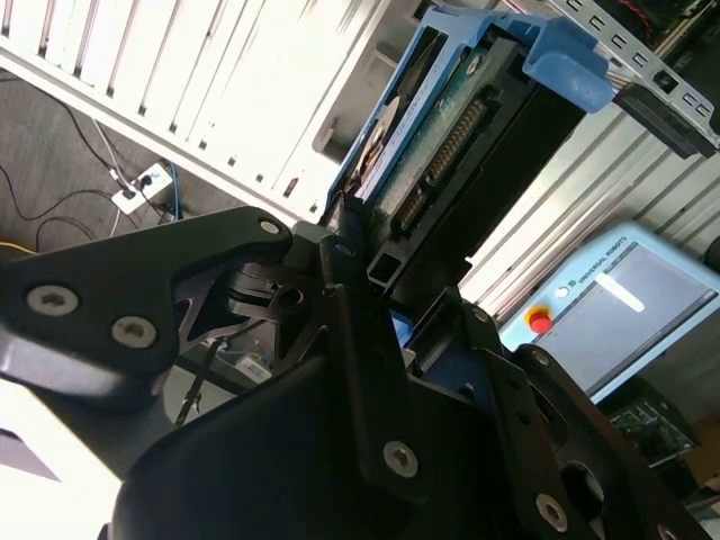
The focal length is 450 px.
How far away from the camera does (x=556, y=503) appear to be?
0.071 meters

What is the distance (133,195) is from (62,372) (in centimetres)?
162.8

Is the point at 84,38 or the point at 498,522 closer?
the point at 498,522

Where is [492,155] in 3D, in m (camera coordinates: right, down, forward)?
(0.034, -0.029, 0.114)

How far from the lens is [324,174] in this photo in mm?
571

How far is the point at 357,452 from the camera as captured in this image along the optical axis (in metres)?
0.064

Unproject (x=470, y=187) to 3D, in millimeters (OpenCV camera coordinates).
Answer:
(30, -21, 118)

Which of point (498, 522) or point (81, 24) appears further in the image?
point (81, 24)

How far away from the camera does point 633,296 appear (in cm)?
60.7

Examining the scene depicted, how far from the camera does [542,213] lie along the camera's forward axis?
1.906 ft

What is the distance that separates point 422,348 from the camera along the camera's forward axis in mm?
127

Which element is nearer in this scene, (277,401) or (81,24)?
(277,401)

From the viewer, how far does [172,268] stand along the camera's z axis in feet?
0.273

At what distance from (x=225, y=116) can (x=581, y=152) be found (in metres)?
0.432

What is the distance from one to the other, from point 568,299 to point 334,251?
57.6 centimetres

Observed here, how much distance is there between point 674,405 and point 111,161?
2.446 m

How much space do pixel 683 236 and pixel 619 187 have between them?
0.410 ft

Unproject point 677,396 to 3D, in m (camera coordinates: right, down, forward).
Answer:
(1.382, 0.556, 1.906)

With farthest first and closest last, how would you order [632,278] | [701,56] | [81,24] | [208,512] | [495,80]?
1. [632,278]
2. [81,24]
3. [701,56]
4. [495,80]
5. [208,512]

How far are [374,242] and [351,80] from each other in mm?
418

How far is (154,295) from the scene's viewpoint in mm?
76

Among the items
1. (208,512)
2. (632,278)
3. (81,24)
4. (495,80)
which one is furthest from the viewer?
(632,278)

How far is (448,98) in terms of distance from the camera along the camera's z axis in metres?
0.134
